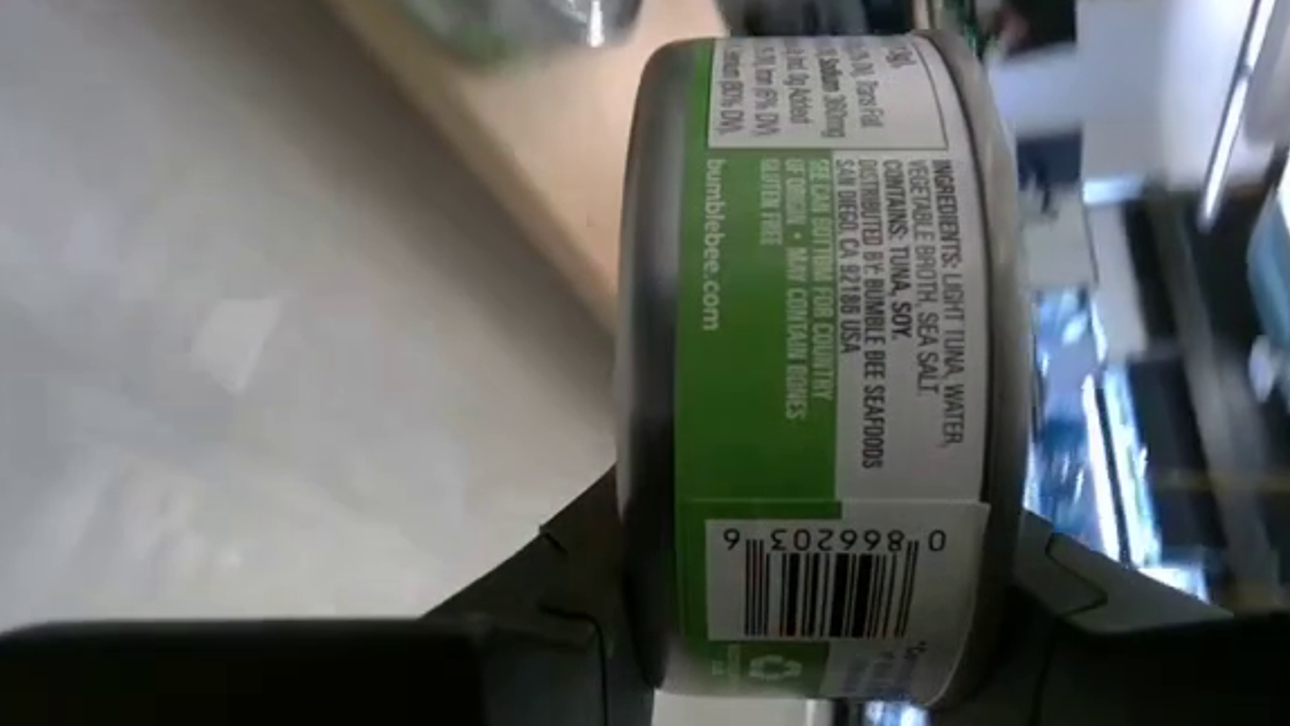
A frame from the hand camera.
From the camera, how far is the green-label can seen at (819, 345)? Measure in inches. about 2.5 in
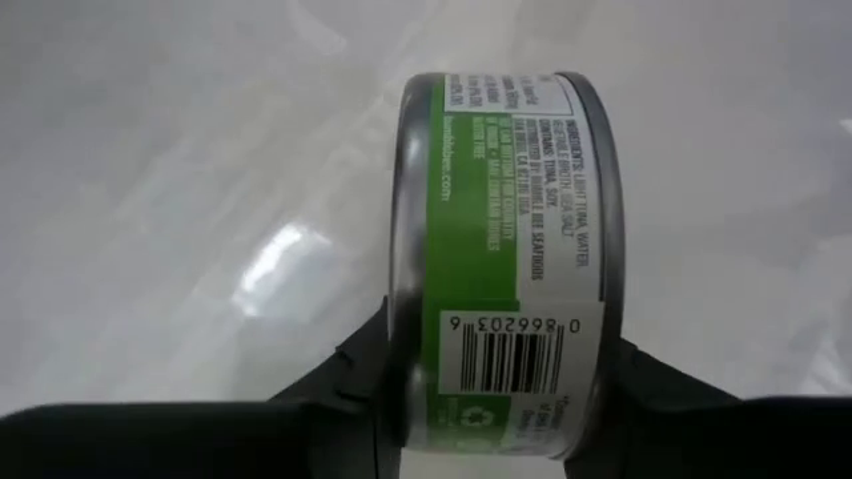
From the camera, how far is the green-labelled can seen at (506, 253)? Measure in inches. about 2.6 in
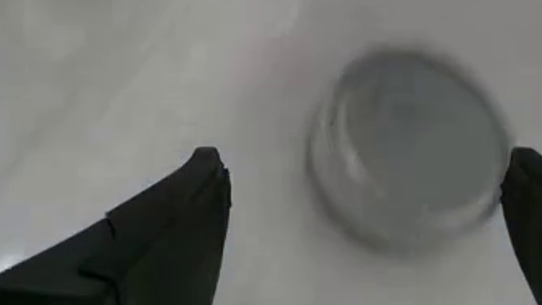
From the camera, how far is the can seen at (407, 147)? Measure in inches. about 10.3 in
